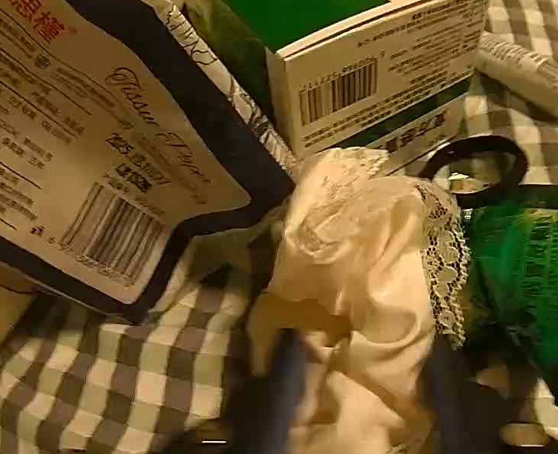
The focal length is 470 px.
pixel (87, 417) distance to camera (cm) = 12
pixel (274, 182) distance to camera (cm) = 12
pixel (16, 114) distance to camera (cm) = 10
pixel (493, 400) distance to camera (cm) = 8
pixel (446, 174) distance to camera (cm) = 15
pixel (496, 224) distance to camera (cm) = 12
